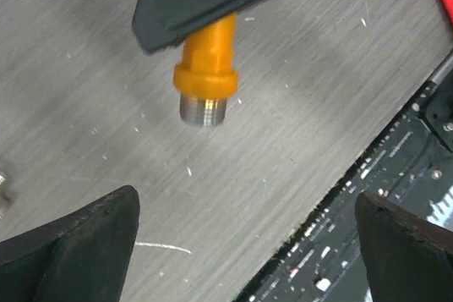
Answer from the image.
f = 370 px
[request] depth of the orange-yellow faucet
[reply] From where the picture was taken, the orange-yellow faucet is about 14.1 centimetres away.
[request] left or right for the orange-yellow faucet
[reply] The orange-yellow faucet is positioned to the gripper's left.
